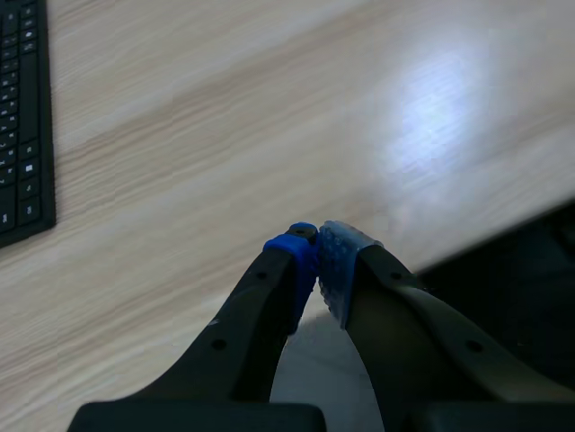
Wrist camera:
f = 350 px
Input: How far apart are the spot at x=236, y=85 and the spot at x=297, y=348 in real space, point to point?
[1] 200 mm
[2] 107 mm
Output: [1]
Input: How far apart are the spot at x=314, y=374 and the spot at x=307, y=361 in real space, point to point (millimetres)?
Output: 8 mm.
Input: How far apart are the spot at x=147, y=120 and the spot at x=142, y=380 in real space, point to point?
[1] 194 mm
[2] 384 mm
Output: [1]
